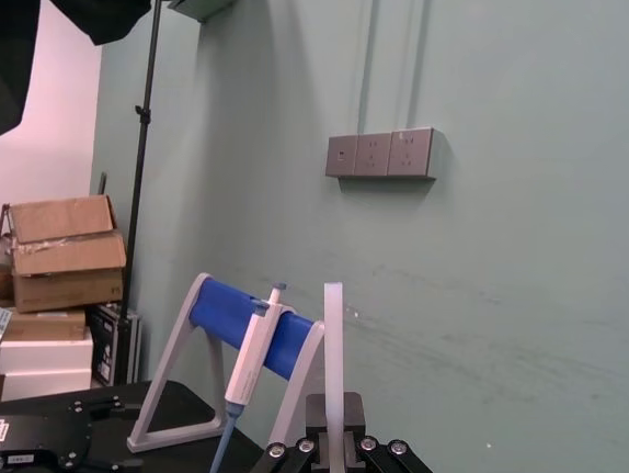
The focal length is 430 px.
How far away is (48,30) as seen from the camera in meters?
2.27

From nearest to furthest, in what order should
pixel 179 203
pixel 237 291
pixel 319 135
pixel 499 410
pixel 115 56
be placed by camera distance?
pixel 237 291, pixel 499 410, pixel 319 135, pixel 179 203, pixel 115 56

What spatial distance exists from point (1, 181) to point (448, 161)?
2.37m

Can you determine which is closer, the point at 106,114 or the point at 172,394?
the point at 172,394

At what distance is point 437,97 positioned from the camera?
2.660 feet

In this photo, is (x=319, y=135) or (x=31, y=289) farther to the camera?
(x=31, y=289)

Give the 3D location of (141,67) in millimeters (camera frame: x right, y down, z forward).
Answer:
(-786, -768, 1968)

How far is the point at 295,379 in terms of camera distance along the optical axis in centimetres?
44.9

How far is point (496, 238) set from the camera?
70.7 cm

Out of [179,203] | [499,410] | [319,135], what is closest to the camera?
[499,410]

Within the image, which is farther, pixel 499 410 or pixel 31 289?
pixel 31 289

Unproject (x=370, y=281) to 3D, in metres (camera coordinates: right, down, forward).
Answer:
(0.116, 0.093, 0.888)

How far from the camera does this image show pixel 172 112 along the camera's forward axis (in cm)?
165.3

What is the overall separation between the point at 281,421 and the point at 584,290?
0.46 m

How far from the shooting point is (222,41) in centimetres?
141.1

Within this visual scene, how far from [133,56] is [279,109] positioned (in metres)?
1.29

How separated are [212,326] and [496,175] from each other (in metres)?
0.51

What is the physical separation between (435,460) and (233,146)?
989 mm

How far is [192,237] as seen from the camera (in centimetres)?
146.8

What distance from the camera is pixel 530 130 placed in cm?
68.3

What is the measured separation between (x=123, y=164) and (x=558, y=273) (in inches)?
77.37

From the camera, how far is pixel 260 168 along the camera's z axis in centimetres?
120.5

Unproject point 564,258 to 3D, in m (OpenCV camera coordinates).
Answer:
(0.365, 0.032, 0.631)
